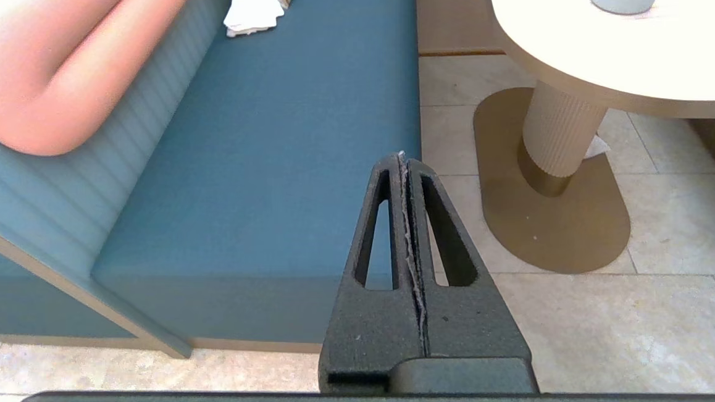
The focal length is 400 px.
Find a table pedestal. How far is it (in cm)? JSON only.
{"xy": [556, 214], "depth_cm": 106.0}
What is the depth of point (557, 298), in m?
0.925
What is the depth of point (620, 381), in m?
0.807
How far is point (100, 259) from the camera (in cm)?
59.7
